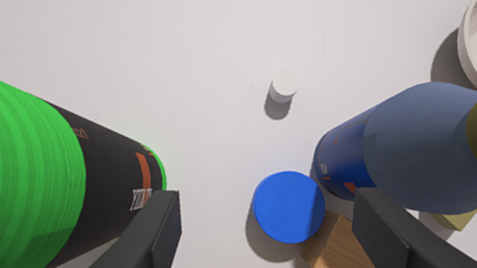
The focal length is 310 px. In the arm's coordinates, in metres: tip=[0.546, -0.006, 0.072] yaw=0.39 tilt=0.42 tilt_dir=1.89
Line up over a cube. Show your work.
Cube: at (335, 246)
Where the gripper would land: (248, 196)
Error right in the picture ≈ 0.051 m
Error up in the picture ≈ -0.029 m
Picture right, in the arm's axes = (cos(yaw), sin(yaw)) = (cos(0.39), sin(0.39)) = (0.925, 0.380)
Picture up, in the arm's axes = (-sin(yaw), cos(yaw)) = (-0.380, 0.925)
Move = error right × picture right + error up × picture up = 0.051 × (0.925, 0.380) + (-0.029) × (-0.380, 0.925) = (0.058, -0.007) m
Target = tip + move = (0.546, -0.006) + (0.058, -0.007) = (0.604, -0.013) m
Distance to move = √(0.058² + (-0.007)²) = 0.058 m
Lined up already (within 0.02 m)? 0.058 ≥ 0.02, so no
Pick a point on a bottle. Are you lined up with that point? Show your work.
Bottle: at (408, 150)
Where the gripper would land: (248, 196)
Error right in the picture ≈ 0.057 m
Error up in the picture ≈ 0.022 m
Picture right, in the arm's axes = (cos(yaw), sin(yaw)) = (cos(0.39), sin(0.39)) = (0.925, 0.380)
Picture up, in the arm's axes = (-sin(yaw), cos(yaw)) = (-0.380, 0.925)
Move = error right × picture right + error up × picture up = 0.057 × (0.925, 0.380) + 0.022 × (-0.380, 0.925) = (0.044, 0.042) m
Target = tip + move = (0.546, -0.006) + (0.044, 0.042) = (0.590, 0.036) m
Distance to move = √(0.044² + 0.042²) = 0.061 m
Lined up (within 0.02 m)? 0.061 ≥ 0.02, so no
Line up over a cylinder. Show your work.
Cylinder: at (288, 206)
Where the gripper would land: (248, 196)
Error right in the picture ≈ 0.025 m
Error up in the picture ≈ -0.006 m
Picture right, in the arm's axes = (cos(yaw), sin(yaw)) = (cos(0.39), sin(0.39)) = (0.925, 0.380)
Picture up, in the arm's axes = (-sin(yaw), cos(yaw)) = (-0.380, 0.925)
Move = error right × picture right + error up × picture up = 0.025 × (0.925, 0.380) + (-0.006) × (-0.380, 0.925) = (0.025, 0.004) m
Target = tip + move = (0.546, -0.006) + (0.025, 0.004) = (0.571, -0.002) m
Distance to move = √(0.025² + 0.004²) = 0.025 m
Lined up already (within 0.02 m)? 0.025 ≥ 0.02, so no
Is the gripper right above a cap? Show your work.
Cap: at (284, 85)
Where the gripper would land: (248, 196)
Error right in the picture ≈ 0.026 m
Error up in the picture ≈ 0.080 m
Picture right, in the arm's axes = (cos(yaw), sin(yaw)) = (cos(0.39), sin(0.39)) = (0.925, 0.380)
Picture up, in the arm's axes = (-sin(yaw), cos(yaw)) = (-0.380, 0.925)
Move = error right × picture right + error up × picture up = 0.026 × (0.925, 0.380) + 0.080 × (-0.380, 0.925) = (-0.006, 0.084) m
Target = tip + move = (0.546, -0.006) + (-0.006, 0.084) = (0.540, 0.078) m
Distance to move = √((-0.006)² + 0.084²) = 0.084 m
Lined up (within 0.02 m)? 0.084 ≥ 0.02, so no
